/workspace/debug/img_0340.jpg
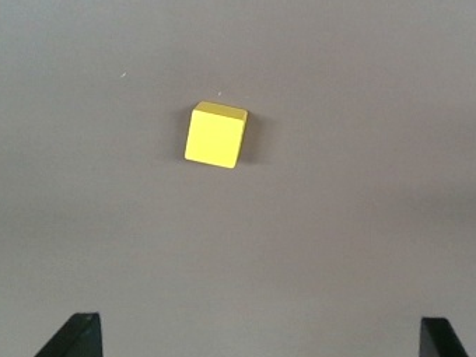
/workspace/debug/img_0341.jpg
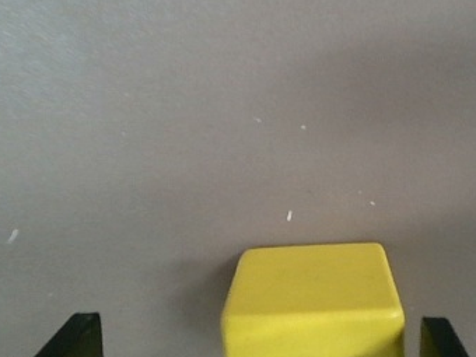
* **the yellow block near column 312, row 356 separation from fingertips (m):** 0.024
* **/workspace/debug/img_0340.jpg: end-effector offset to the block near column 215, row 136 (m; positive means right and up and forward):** -0.068, 0.016, 0.357
